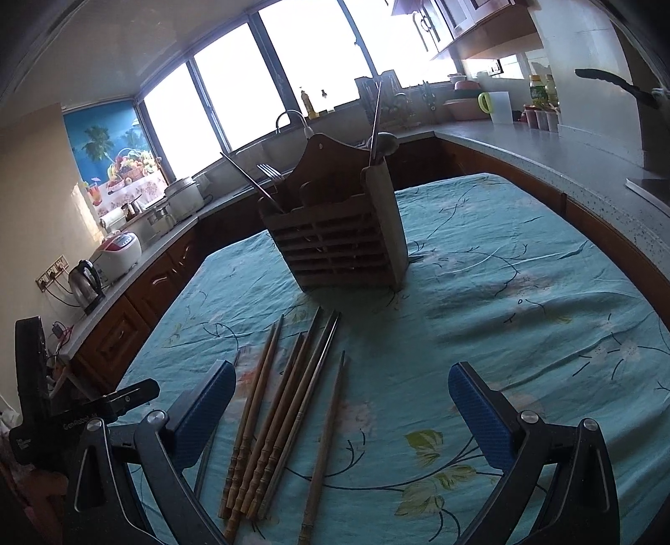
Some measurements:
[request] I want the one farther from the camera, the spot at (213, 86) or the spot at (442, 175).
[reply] The spot at (213, 86)
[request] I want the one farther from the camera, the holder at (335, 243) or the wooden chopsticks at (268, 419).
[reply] The holder
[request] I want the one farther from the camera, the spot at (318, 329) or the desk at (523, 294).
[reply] The spot at (318, 329)
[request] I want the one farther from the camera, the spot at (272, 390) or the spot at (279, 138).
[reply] The spot at (279, 138)
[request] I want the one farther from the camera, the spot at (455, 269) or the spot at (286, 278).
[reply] The spot at (286, 278)
